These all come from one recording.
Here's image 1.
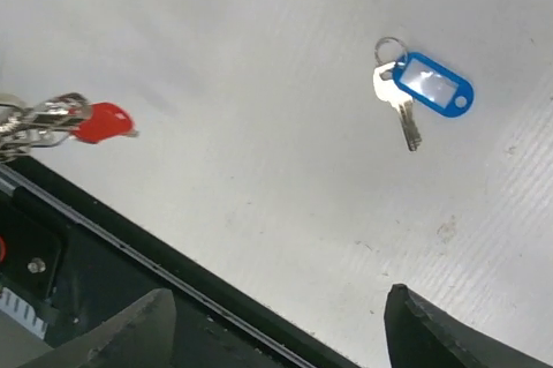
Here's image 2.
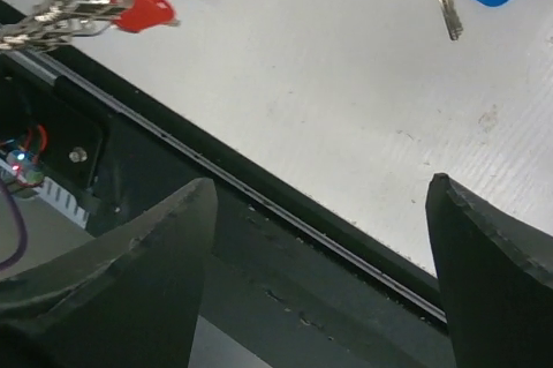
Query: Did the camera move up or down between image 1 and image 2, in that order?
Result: down
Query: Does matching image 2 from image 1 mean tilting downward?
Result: yes
